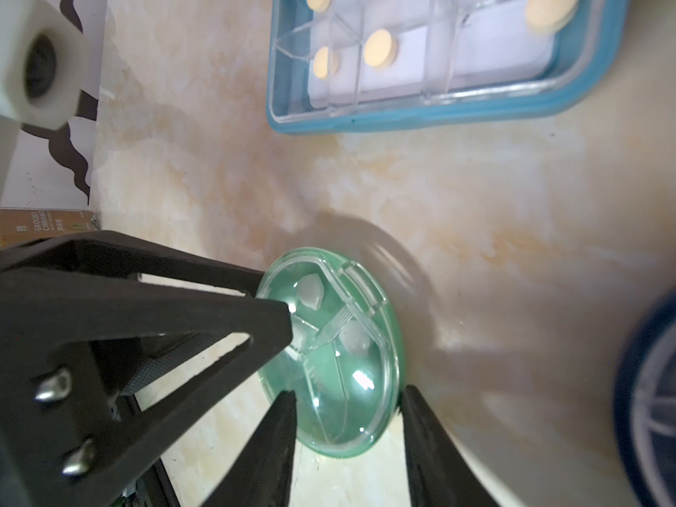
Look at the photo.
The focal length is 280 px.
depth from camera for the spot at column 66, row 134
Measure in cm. It's roughly 37.9 centimeters from the lens.
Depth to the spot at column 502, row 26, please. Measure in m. 0.078 meters or so.
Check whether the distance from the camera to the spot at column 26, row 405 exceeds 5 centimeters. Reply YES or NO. YES
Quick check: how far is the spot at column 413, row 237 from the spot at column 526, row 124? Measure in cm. Straight line: 4.7 centimeters.
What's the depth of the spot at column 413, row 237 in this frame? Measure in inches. Its depth is about 4.1 inches.
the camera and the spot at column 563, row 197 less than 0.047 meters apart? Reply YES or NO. NO
